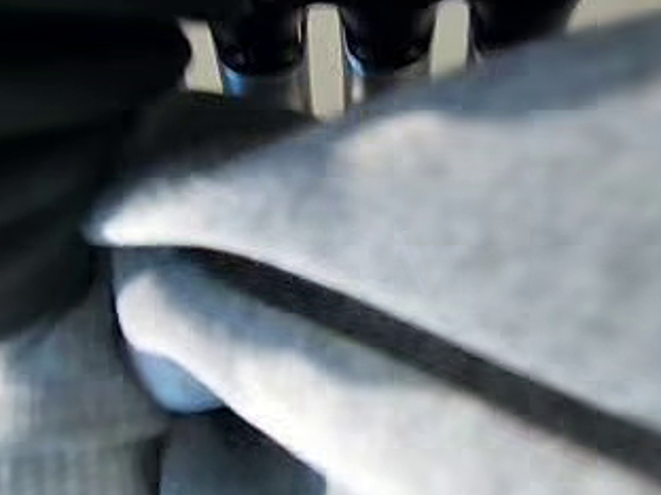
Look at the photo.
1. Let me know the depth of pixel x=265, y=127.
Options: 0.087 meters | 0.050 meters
0.087 meters
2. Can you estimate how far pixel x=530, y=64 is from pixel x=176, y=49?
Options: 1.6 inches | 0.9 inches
1.6 inches
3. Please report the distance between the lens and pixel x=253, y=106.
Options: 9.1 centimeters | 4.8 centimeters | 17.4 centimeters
9.1 centimeters
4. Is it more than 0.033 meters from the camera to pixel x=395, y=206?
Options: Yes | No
Yes
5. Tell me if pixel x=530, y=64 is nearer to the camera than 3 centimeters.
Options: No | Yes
No
